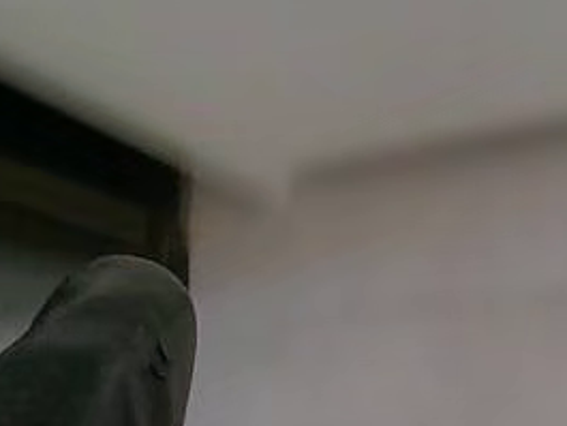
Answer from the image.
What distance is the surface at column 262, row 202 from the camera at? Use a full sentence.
Looking through the camera, the surface at column 262, row 202 is about 82.7cm away.
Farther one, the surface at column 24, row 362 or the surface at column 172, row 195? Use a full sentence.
Between the surface at column 24, row 362 and the surface at column 172, row 195, the more distant from the lens is the surface at column 172, row 195.
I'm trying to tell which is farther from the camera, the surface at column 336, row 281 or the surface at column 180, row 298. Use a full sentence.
For the surface at column 336, row 281 versus the surface at column 180, row 298, the deeper object is the surface at column 336, row 281.
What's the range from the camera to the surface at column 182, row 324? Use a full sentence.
The range from the camera to the surface at column 182, row 324 is 9.9cm.
